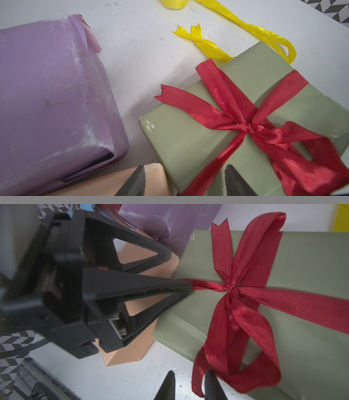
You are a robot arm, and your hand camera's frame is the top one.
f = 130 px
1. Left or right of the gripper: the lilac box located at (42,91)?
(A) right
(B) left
(B) left
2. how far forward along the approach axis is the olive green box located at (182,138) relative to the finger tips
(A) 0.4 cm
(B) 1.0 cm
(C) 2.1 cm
(C) 2.1 cm
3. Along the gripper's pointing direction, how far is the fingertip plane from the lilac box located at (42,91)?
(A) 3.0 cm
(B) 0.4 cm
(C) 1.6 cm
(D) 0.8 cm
(A) 3.0 cm
